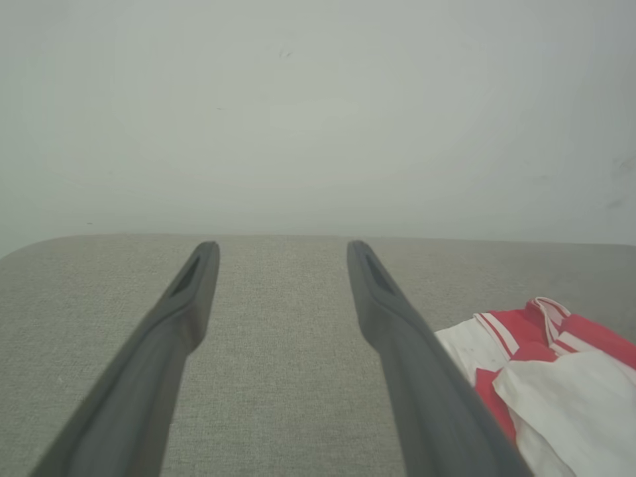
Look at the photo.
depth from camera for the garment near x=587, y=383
The depth at the garment near x=587, y=383 is 0.204 m.

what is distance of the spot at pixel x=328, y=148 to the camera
The range from the camera to the spot at pixel x=328, y=148 is 0.599 m.

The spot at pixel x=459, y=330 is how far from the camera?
The z-distance from the camera to the spot at pixel x=459, y=330 is 0.326 m.

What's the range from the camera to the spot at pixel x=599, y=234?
The range from the camera to the spot at pixel x=599, y=234 is 0.776 m.

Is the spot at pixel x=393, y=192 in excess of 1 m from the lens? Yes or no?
No

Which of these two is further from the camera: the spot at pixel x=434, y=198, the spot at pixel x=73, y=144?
Looking at the spot at pixel x=434, y=198 and the spot at pixel x=73, y=144, the one further back is the spot at pixel x=434, y=198.

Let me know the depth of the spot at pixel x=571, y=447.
The spot at pixel x=571, y=447 lies at roughly 0.190 m from the camera.

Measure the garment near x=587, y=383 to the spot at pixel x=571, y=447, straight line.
The vector from the garment near x=587, y=383 to the spot at pixel x=571, y=447 has a length of 0.039 m.

